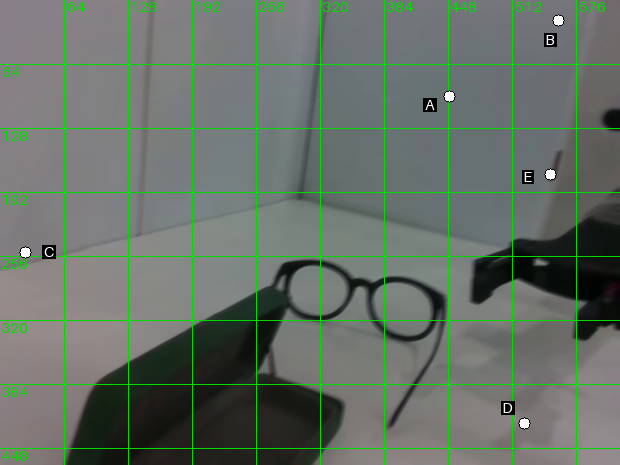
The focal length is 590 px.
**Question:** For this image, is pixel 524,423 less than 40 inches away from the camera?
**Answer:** yes

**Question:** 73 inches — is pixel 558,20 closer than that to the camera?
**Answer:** yes

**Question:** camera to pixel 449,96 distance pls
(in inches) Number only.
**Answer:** 34.3

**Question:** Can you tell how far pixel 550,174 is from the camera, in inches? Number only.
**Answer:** 32.8

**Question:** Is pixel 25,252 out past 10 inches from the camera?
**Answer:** yes

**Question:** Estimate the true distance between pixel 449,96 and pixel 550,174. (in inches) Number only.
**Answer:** 7.2

